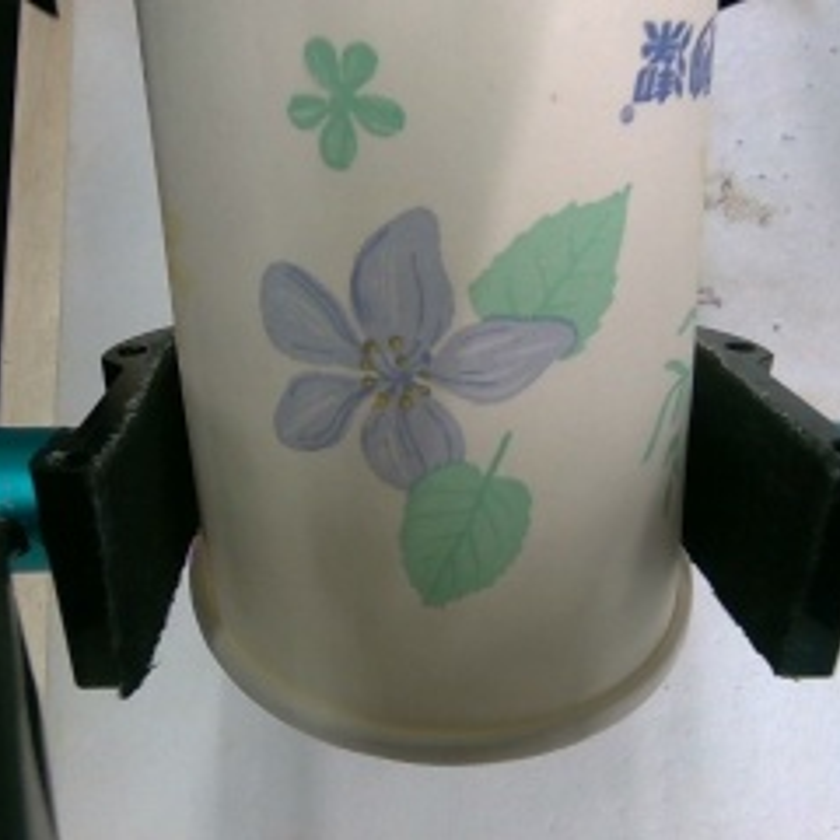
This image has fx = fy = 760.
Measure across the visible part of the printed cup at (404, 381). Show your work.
Real size ≈ 5.7 cm
Edge pixels: (183, 381), (691, 381)
Apparent size = 691 − 183 = 508 px
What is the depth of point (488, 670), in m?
0.083
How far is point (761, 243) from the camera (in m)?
0.207
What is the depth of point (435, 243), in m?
0.070
